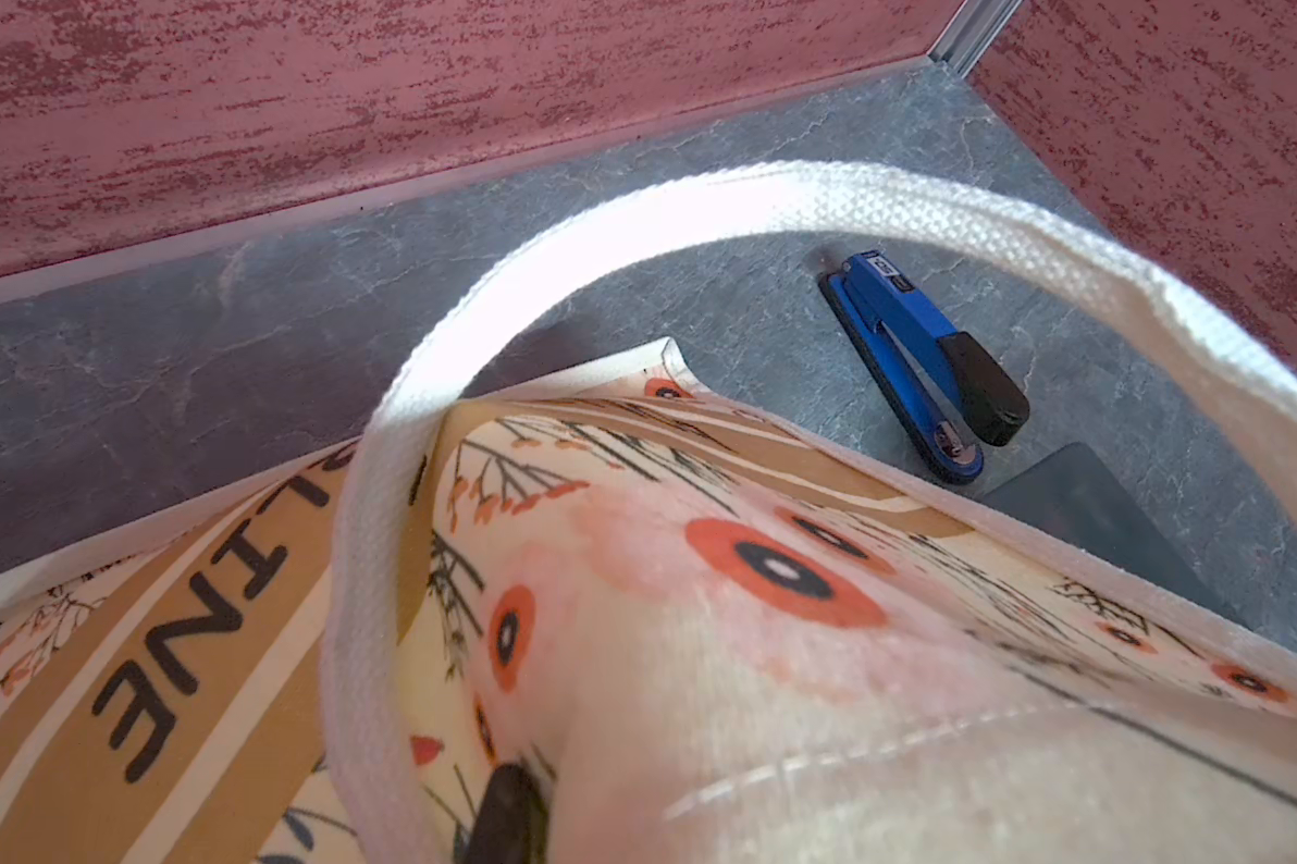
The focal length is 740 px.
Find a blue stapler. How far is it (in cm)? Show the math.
Pixel: (894, 323)
Edge pixels: (852, 258), (986, 443)
Size in pixels = √((986 - 852)² + (443 - 258)²) = 228 px
Real size ≈ 13.8 cm
Depth = focal length · real size / size in pixels = 740 · 13.8 / 228 = 44.8 cm
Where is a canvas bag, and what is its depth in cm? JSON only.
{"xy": [988, 800], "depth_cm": 7.0}
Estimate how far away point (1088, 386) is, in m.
0.536
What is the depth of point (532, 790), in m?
0.078
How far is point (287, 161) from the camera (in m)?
0.452
